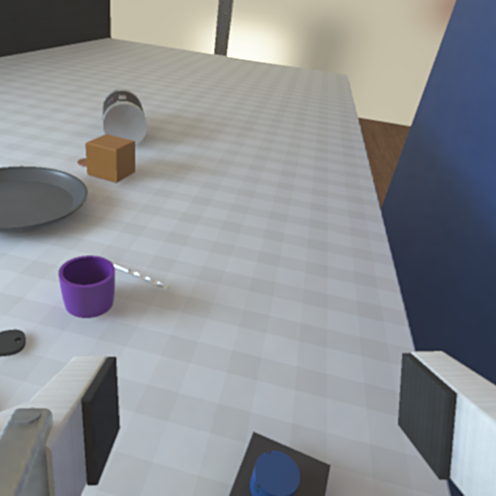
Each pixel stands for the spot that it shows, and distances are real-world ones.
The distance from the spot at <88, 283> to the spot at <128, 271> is 0.034 meters.
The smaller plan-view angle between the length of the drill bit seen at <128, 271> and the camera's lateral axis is 23°.
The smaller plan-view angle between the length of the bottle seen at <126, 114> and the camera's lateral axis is 73°.
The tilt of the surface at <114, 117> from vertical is 0°.
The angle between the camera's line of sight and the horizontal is 32°.
